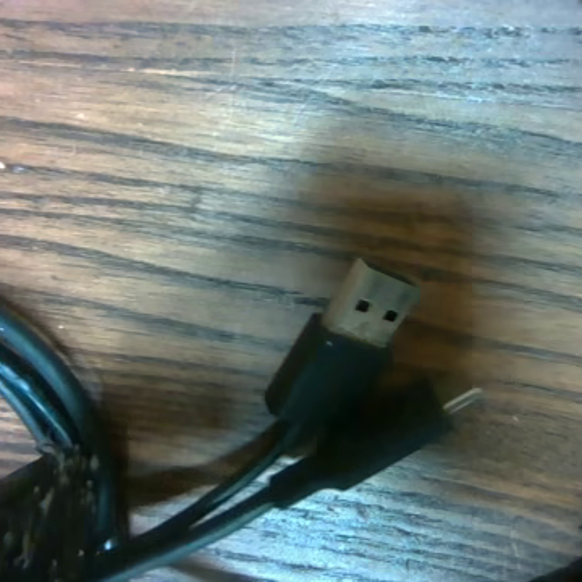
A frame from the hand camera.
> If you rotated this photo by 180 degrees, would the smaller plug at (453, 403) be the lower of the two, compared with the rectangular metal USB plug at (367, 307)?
No.
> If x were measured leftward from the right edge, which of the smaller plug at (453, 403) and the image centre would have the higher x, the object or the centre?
The centre.
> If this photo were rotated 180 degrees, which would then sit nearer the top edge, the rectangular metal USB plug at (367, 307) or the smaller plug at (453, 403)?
The smaller plug.
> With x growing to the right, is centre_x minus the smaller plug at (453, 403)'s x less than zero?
Yes.
